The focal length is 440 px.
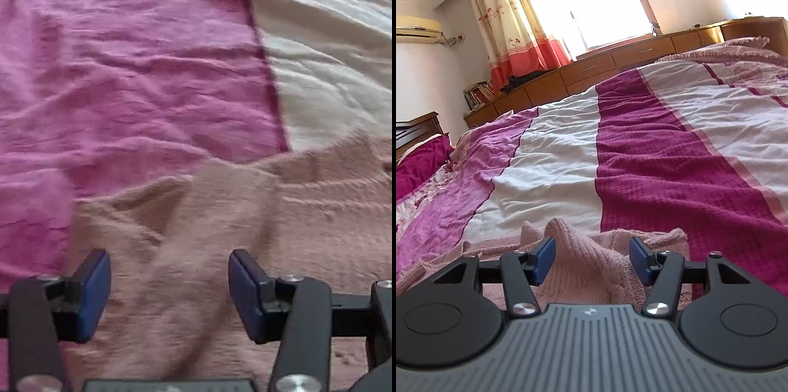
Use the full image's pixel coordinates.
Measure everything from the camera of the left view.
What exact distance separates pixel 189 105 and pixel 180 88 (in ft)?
0.068

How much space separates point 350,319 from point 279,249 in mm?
120

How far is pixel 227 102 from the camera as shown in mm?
316

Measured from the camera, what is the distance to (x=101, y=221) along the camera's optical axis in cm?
20.9

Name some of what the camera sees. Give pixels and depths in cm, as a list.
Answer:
- dusty-pink knitted garment (372, 226): 23.0 cm

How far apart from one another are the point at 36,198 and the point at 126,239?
0.075 meters

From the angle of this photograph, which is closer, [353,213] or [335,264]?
[335,264]

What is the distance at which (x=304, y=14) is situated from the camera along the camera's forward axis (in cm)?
39.4

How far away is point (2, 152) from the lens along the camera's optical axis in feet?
0.884

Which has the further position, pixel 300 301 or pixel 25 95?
pixel 25 95

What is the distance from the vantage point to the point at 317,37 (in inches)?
15.02

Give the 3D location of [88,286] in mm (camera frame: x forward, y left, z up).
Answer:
(105, 26, -23)

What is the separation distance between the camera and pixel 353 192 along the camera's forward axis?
24.5 cm

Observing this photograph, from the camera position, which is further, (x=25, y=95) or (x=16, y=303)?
(x=25, y=95)

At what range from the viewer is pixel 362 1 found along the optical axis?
1.470 ft

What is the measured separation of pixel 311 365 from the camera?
0.069 meters

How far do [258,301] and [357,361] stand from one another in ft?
0.293

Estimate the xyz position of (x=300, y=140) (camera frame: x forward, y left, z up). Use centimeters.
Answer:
(29.0, -7.0, 3.6)
